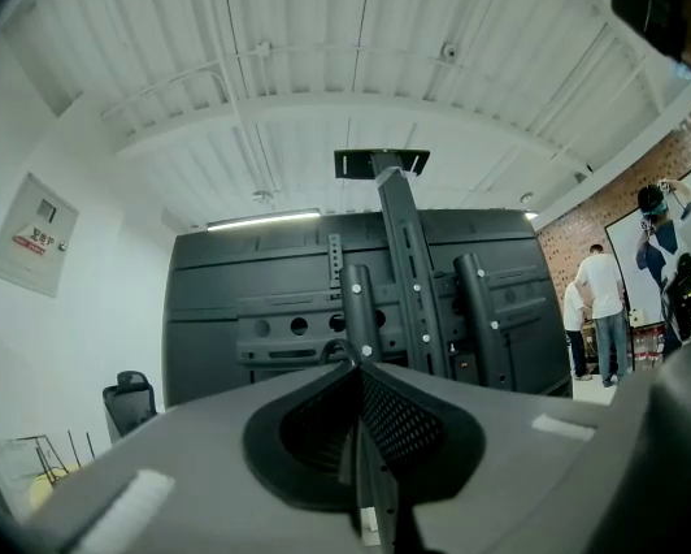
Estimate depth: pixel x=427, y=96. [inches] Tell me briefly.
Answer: Depth: 41.7 inches.
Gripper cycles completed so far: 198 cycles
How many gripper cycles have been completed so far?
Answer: So far, 198 cycles have been completed.
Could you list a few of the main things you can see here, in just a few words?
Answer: Large screen on a stand, people, office chair, wall panel
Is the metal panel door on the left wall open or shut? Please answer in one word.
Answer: Shut
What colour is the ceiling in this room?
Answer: The ceiling is white.
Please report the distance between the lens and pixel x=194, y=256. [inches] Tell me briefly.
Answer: About 18.4 inches.
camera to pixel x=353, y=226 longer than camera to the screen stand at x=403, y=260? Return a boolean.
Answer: True
